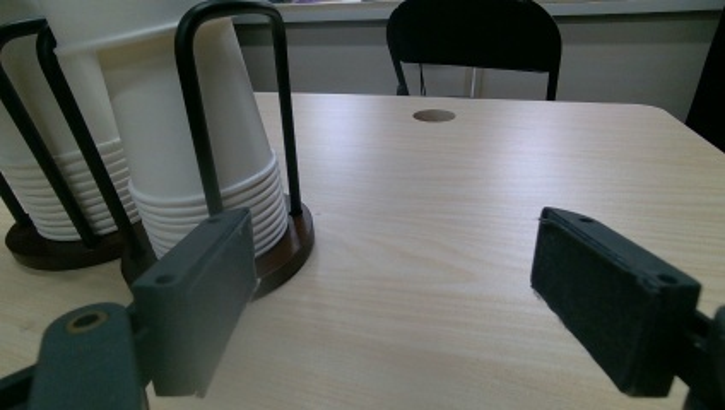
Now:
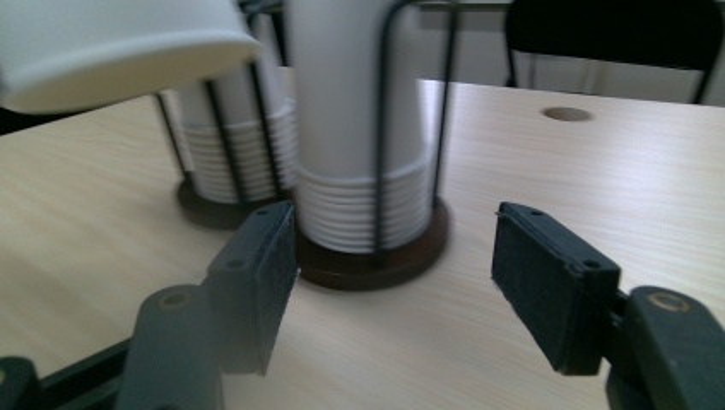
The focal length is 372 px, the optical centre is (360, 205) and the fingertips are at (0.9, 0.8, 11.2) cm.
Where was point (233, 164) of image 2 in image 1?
[71, 197]
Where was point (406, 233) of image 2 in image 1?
[263, 244]
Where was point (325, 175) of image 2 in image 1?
[161, 196]
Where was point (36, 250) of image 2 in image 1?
out of view
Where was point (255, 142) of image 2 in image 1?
[88, 171]
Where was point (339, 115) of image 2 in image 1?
[161, 132]
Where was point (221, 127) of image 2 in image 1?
[47, 156]
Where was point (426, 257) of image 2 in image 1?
[287, 265]
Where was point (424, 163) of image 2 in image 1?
[270, 171]
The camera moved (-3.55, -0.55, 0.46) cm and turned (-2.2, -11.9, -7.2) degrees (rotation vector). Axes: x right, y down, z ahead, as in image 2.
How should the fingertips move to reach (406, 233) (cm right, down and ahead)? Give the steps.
Same point in image 1: (263, 244)
Lens distortion: small
Corrected for the turn = (263, 244) rotated by (2.2, 11.9, 7.2) degrees = (339, 221)
Parallax in x = 339 − 406 = -67 px
Pixels from centre = 339 − 360 = -21 px
Depth = (focal length × move right − pixels from centre × move ahead) / parallax = (372 × (-3.55) − (-21) × 0.46) / (-67) = (-1320.6 − (-9.66)) / (-67) = -1310.94 / (-67) = 19.6 cm
Right of the camera = (x − centre x) × depth / focal length = (406 − 360) × 19.6 / 372 = 2.4 cm
Down from the camera = (y − centre y) × depth / focal length = (233 − 205) × 19.6 / 372 = 1.5 cm
Offset = (right, down, depth) − fingertips = (2.4, 1.5, 19.6) − (0.9, 0.8, 11.2) = (1.5, 0.7, 8.4) cm
Between the fingers? no
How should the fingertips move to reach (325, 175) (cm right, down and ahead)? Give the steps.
Same point in image 1: (161, 196)
Lens distortion: small
Corrected for the turn = (161, 196) rotated by (2.2, 11.9, 7.2) degrees = (254, 165)
Parallax in x = 254 − 325 = -71 px
Pixels from centre = 254 − 360 = -106 px
Depth = (focal length × move right − pixels from centre × move ahead) / parallax = (372 × (-3.55) − (-106) × 0.46) / (-71) = (-1320.6 − (-48.76)) / (-71) = -1271.84 / (-71) = 17.9 cm
Right of the camera = (x − centre x) × depth / focal length = (325 − 360) × 17.9 / 372 = -1.7 cm
Down from the camera = (y − centre y) × depth / focal length = (175 − 205) × 17.9 / 372 = -1.4 cm
Offset = (right, down, depth) − fingertips = (-1.7, -1.4, 17.9) − (0.9, 0.8, 11.2) = (-2.6, -2.2, 6.7) cm
Between the fingers? no
